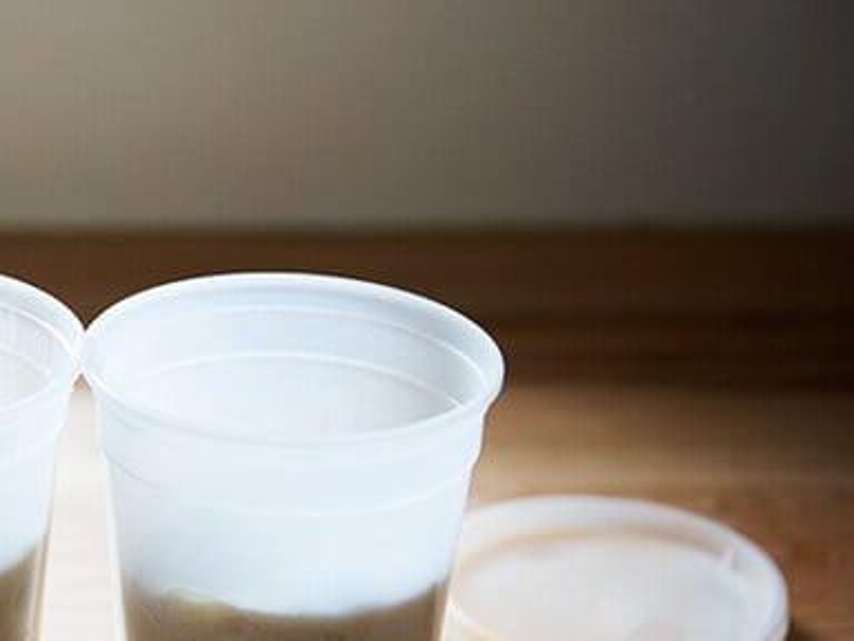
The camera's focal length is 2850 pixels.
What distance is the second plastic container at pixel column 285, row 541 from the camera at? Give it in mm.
798 mm or so.

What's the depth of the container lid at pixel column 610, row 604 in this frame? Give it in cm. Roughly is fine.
The depth is 96 cm.

